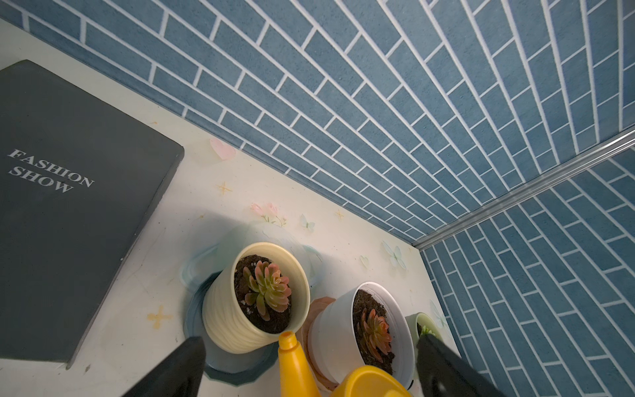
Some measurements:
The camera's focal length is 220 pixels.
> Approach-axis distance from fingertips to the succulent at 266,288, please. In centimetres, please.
12.7
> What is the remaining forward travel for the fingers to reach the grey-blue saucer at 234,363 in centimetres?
10.4
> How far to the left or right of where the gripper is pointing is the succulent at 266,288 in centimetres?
left 5.1
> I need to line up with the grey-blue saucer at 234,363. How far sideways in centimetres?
left 9.7
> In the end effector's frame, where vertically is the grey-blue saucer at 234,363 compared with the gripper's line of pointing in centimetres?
down 19.8
